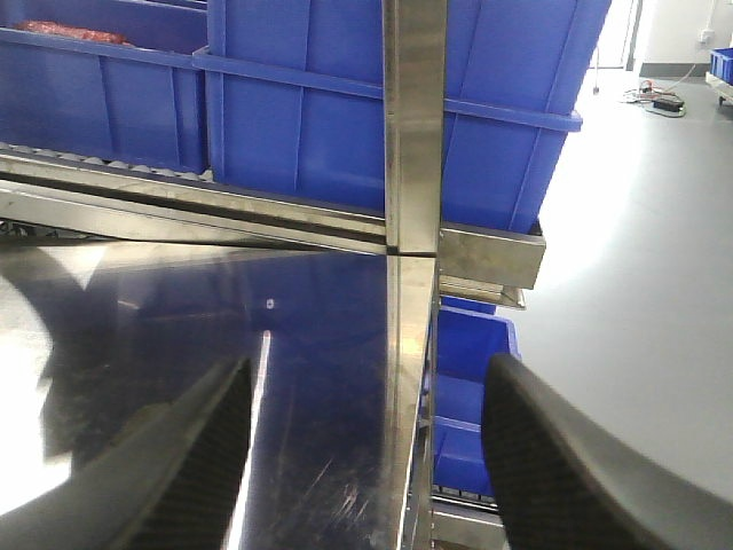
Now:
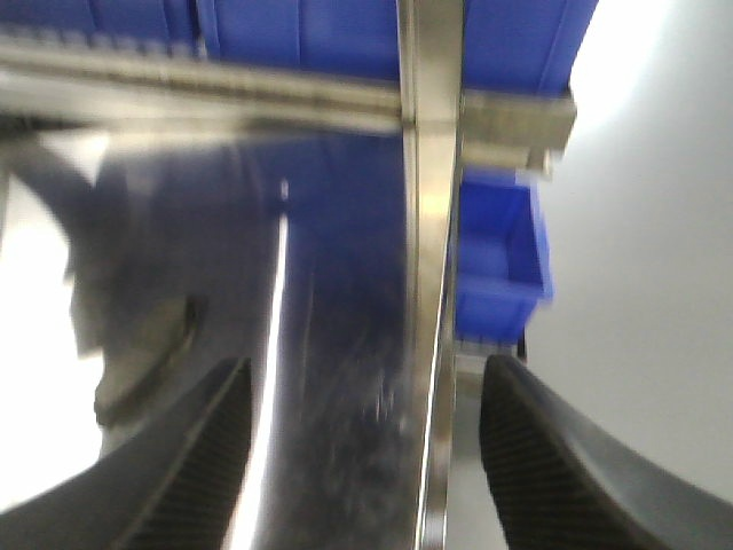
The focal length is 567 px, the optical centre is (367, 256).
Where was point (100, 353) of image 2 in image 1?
[68, 459]
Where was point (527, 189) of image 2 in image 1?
[504, 321]
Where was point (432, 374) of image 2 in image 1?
[407, 490]
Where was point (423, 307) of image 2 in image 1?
[400, 422]
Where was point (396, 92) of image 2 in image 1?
[382, 220]
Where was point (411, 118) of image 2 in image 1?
[395, 244]
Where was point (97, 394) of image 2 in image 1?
hidden
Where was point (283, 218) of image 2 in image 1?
[268, 331]
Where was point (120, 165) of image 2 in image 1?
[114, 274]
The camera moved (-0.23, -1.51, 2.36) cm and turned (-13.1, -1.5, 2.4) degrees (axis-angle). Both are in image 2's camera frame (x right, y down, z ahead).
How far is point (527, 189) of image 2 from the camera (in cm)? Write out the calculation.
In image 1: (504, 321)
Lens distortion: small
With the camera's turn undone = (504, 321) rotated by (13.1, 1.5, -2.4) degrees = (520, 185)
Disparity in x = 520 - 527 = -7 px, too small to triangulate
Estimated depth ≈ 125.4 cm
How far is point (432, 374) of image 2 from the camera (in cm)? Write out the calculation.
In image 1: (407, 490)
Lens distortion: small
With the camera's turn undone = (407, 490) rotated by (13.1, 1.5, -2.4) degrees = (426, 347)
Disparity in y = 347 - 374 = -27 px
Pixels from centre = 347 - 256 = 91 px
Depth = (focal length × move down - pixels from centre × move ahead) / disparity = (567 × (-1.51) - 91 × 2.36) / (-27) = (-856.17 - 214.76) / (-27) = -1070.93 / (-27) = 39.7 cm
